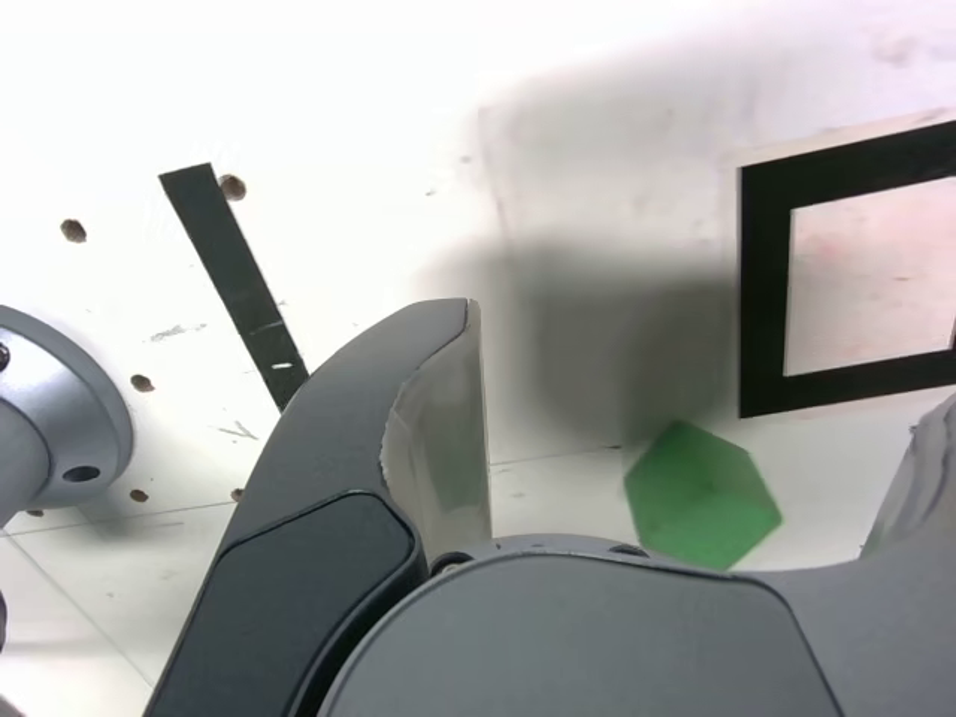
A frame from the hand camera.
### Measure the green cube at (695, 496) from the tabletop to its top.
About 4.7 centimeters.

